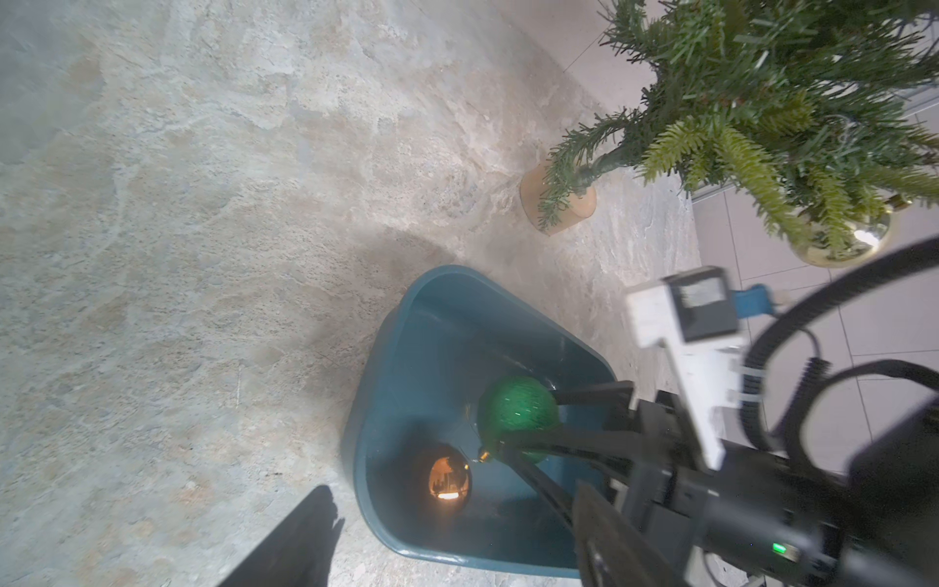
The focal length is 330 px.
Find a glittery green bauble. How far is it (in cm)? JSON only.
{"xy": [516, 404], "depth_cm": 22.6}
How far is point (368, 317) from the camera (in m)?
0.245
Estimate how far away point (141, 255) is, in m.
0.178
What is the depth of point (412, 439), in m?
0.247
